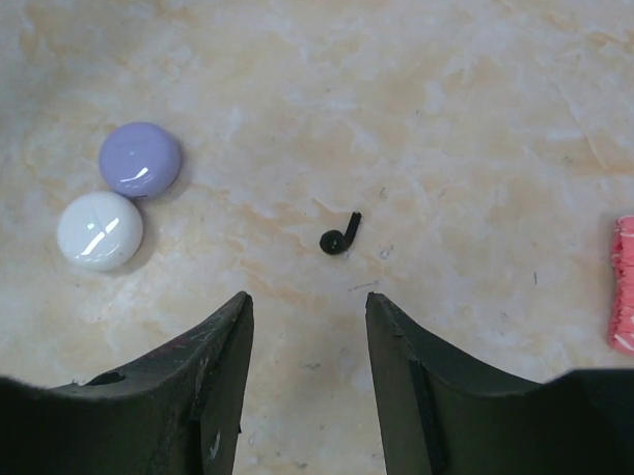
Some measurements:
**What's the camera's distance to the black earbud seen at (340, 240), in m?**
The camera is 0.25m from the black earbud seen at (340, 240).

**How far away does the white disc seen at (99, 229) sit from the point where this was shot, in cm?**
I'd say 24cm.

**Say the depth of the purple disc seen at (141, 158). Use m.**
Roughly 0.25m.

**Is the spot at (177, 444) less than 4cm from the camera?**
nope

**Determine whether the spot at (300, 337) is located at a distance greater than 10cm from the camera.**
yep

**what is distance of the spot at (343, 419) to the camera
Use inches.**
The depth is 9in.

